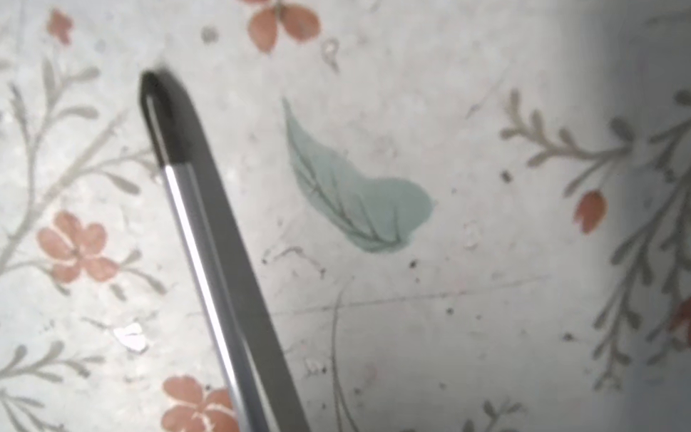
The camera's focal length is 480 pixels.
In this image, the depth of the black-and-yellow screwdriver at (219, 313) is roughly 8.1 centimetres.
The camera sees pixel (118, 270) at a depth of 8.1 centimetres.
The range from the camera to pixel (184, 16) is 7.2 centimetres.
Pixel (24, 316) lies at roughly 8.2 centimetres from the camera.
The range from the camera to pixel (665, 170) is 8.0 centimetres.
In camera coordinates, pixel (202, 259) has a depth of 7.9 centimetres.
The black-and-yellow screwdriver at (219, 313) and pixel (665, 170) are 7.6 centimetres apart.
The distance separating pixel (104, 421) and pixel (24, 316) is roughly 2.4 centimetres.
